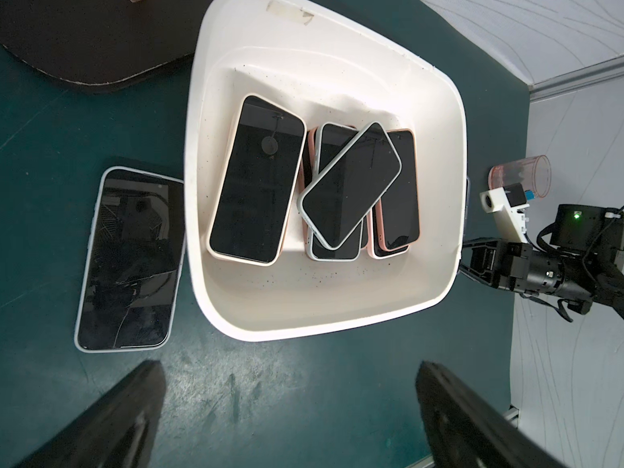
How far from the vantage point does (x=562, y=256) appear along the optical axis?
14.93 inches

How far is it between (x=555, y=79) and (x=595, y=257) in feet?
1.599

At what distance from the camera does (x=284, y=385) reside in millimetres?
335

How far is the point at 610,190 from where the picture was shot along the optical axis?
0.591 meters

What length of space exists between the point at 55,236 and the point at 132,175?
2.90 inches

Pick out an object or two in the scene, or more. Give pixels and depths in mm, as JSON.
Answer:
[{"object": "phones", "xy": [256, 180], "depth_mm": 256}, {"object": "cracked phone", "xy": [131, 259], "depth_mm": 230}]

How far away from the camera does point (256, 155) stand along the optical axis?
25.3 cm

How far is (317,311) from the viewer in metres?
0.292

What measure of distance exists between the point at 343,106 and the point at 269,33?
135mm

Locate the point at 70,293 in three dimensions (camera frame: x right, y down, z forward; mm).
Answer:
(-201, 47, 211)

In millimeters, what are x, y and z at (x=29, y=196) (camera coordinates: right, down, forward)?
(-220, -27, 192)

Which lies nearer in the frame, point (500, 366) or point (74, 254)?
point (74, 254)

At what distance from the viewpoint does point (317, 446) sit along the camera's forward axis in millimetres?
370

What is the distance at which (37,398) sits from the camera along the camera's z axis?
0.670 feet

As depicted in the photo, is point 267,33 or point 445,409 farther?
point 267,33

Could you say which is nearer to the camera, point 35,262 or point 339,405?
point 35,262

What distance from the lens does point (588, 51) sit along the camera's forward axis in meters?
0.553

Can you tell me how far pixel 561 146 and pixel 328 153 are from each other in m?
0.644
